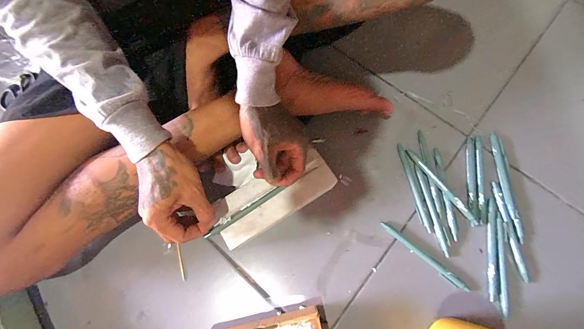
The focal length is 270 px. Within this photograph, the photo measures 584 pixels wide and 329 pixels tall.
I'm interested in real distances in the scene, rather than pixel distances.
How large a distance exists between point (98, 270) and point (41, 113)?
0.24 meters

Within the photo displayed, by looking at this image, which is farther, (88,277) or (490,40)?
(490,40)

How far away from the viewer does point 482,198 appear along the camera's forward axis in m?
0.41

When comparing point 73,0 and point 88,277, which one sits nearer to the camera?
point 73,0

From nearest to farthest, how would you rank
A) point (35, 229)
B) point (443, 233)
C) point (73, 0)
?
point (73, 0), point (35, 229), point (443, 233)

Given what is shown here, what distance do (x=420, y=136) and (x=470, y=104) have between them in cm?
10.7

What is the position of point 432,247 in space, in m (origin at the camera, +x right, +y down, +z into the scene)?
(0.208, 0.122, 0.393)

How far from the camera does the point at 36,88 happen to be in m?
0.35

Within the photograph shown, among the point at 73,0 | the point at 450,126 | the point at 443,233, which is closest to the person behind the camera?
the point at 73,0

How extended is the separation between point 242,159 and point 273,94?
0.461ft

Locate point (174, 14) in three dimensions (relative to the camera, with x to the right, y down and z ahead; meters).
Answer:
(-0.159, -0.203, 0.358)

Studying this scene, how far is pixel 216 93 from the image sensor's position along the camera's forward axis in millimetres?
401

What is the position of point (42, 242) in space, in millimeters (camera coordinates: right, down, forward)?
(-299, 94, 317)

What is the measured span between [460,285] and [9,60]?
84.7 centimetres

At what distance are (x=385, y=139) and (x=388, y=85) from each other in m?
0.11

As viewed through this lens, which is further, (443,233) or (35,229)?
(443,233)

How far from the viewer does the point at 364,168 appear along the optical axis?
440 millimetres

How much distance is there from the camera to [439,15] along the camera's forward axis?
16.51 inches

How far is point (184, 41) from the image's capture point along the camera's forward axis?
374 millimetres

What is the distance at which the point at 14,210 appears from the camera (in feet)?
1.04

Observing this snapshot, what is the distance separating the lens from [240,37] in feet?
0.93

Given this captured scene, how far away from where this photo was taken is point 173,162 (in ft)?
0.98

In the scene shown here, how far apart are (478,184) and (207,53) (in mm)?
458
